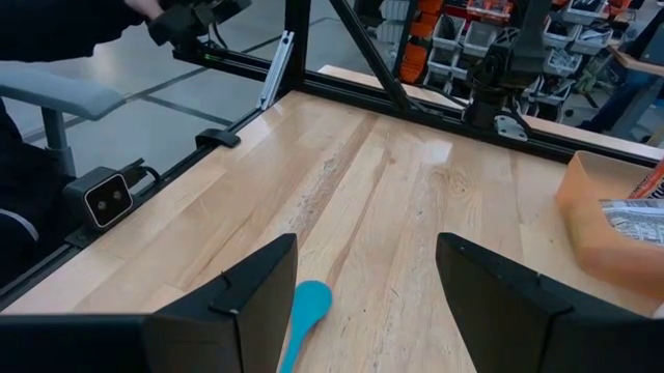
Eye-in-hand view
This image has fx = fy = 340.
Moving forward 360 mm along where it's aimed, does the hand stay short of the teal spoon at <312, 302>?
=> nope
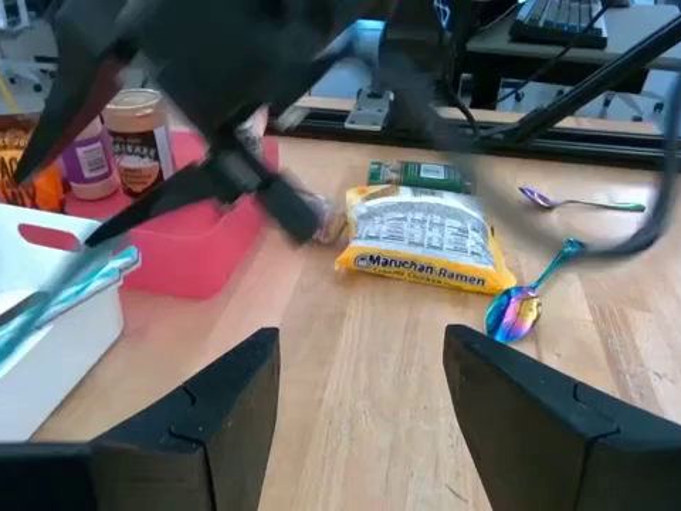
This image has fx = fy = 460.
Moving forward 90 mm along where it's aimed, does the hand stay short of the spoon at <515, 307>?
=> yep
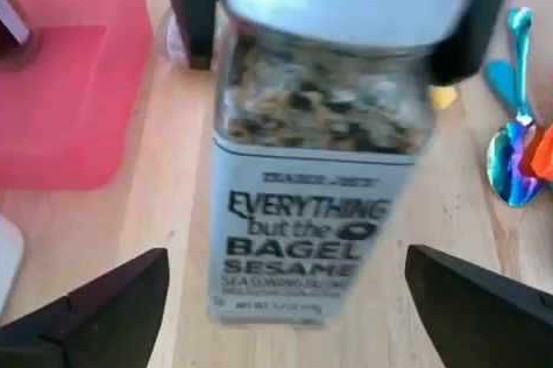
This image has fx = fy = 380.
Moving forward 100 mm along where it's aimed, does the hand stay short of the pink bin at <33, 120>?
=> yep
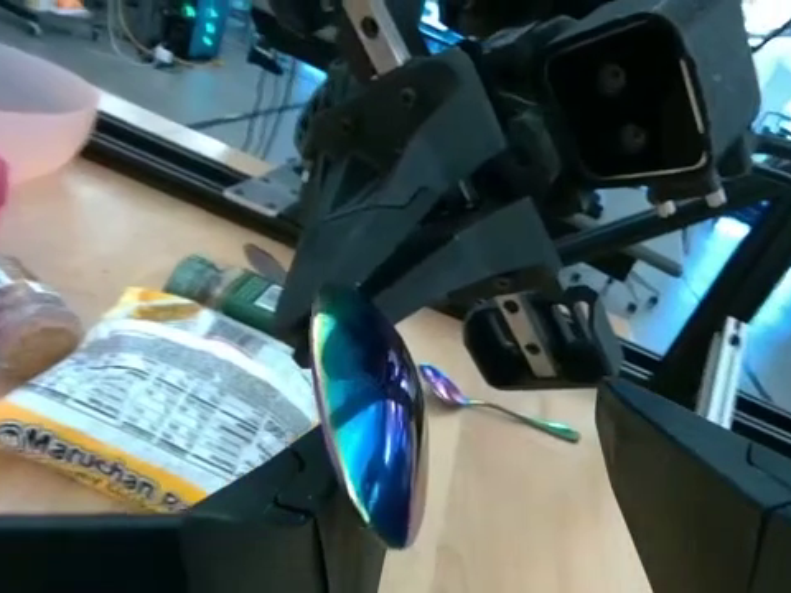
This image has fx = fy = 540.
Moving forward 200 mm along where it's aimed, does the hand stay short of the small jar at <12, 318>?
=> nope
